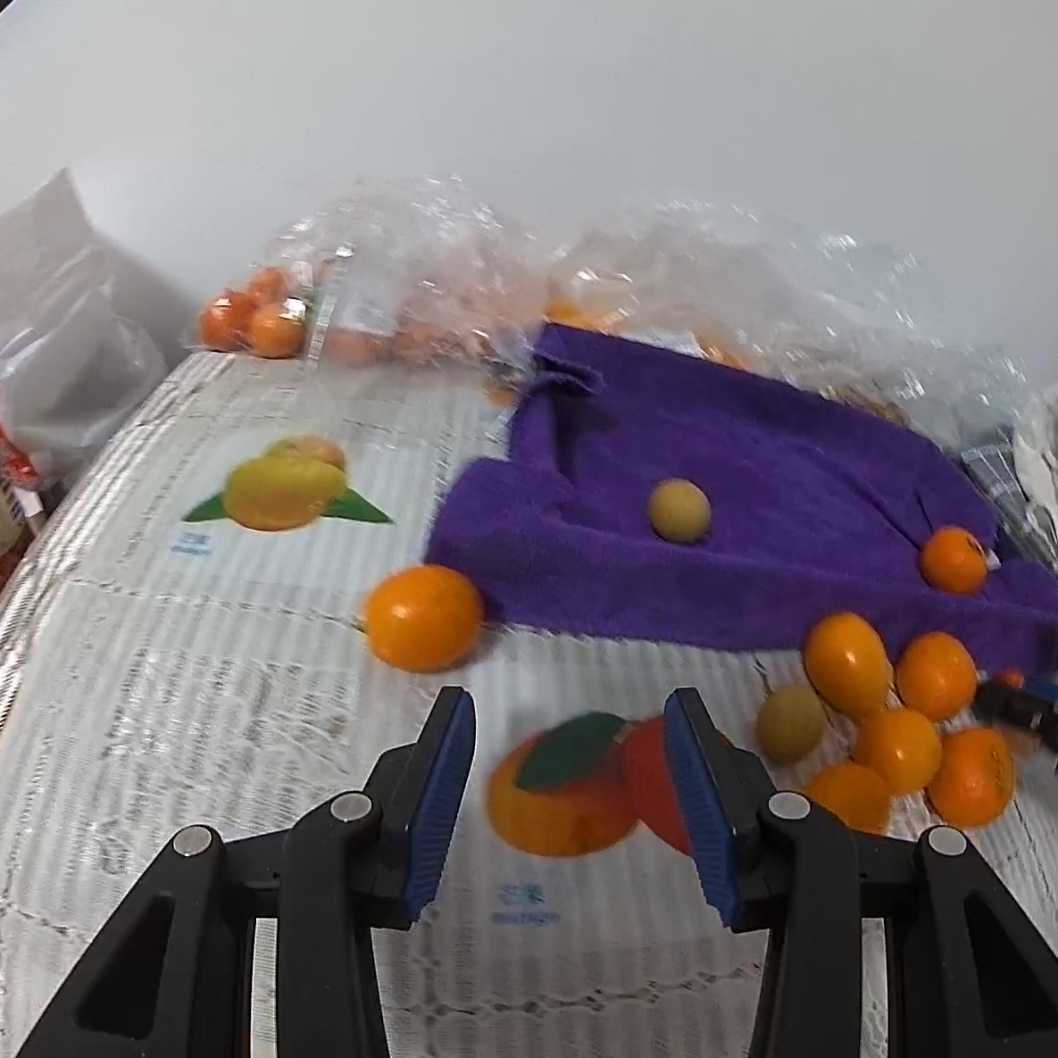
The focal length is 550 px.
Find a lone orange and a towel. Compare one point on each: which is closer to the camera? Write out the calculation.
Lone orange: pixel (424, 618), depth ~ 15.3 cm
Towel: pixel (757, 515), depth ~ 27.1 cm
Compare the depths: 15.3 < 27.1
Closer: lone orange
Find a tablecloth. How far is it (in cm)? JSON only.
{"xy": [177, 703], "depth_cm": 13.1}
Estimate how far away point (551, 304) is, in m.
0.34
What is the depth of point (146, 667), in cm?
13.4
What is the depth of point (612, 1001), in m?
0.10
